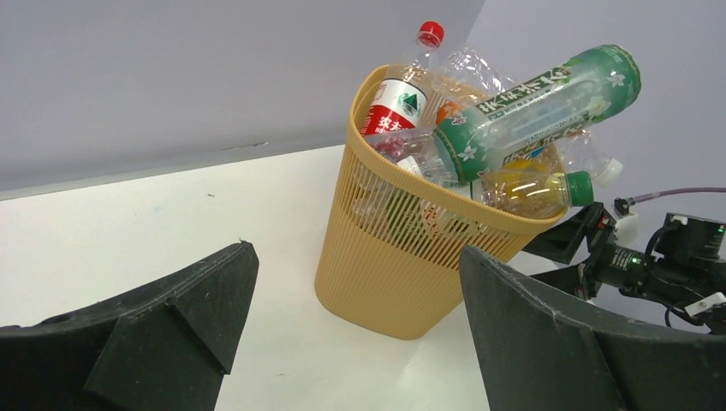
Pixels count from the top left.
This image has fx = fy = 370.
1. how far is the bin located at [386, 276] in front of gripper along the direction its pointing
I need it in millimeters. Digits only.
137
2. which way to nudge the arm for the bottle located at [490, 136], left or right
right
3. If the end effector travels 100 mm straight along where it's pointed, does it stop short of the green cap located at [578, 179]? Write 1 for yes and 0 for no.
1
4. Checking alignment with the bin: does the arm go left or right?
right
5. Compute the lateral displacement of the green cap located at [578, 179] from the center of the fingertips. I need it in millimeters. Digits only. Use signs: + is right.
192
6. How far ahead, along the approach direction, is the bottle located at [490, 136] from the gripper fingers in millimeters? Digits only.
170
